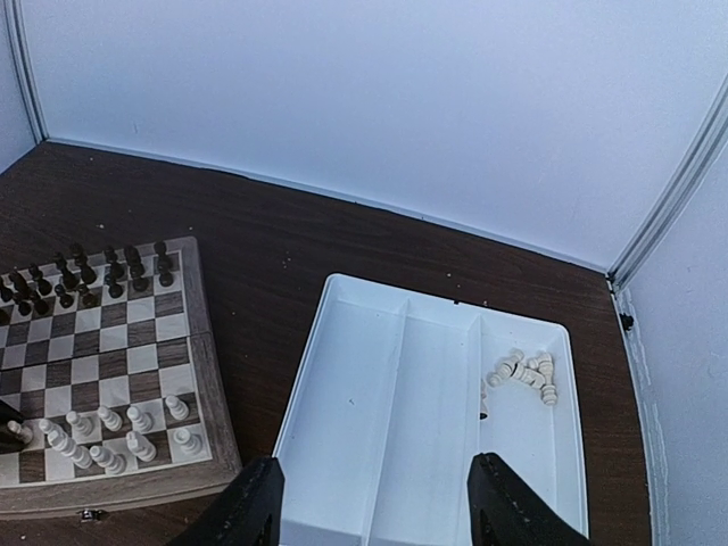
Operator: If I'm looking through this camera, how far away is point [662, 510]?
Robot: 29.9 cm
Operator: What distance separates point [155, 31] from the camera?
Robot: 44.5 cm
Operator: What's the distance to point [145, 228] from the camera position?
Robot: 45.4 cm
